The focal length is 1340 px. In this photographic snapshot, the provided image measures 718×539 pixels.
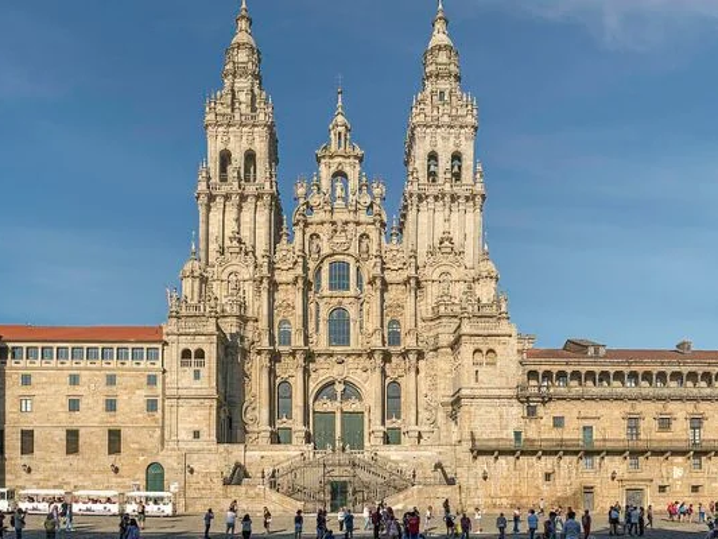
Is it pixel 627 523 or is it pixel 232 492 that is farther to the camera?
pixel 232 492

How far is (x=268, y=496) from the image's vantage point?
77.4m

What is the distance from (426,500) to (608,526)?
1184cm

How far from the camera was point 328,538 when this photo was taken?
49704mm

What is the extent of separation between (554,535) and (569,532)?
1101cm

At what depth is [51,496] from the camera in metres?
76.8

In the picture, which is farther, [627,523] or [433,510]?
[433,510]

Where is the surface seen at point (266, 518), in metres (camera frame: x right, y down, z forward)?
(-4.53, 12.12, 65.18)

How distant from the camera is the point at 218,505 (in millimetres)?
78316

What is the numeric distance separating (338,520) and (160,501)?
44.3 feet

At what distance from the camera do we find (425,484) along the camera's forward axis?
79.4m

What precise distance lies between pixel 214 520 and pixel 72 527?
926 cm

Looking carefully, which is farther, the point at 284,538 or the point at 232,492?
the point at 232,492

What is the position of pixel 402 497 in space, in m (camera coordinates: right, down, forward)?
(2.49, 13.24, 77.61)

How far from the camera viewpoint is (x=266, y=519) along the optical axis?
65122mm

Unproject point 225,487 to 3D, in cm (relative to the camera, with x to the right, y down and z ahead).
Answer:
(-781, 1275, 7832)

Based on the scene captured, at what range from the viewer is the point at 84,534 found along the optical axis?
6202 cm

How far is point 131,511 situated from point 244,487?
728 centimetres

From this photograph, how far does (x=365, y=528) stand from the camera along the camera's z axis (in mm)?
68698

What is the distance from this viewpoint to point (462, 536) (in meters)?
56.5

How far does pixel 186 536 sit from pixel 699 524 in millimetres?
30189
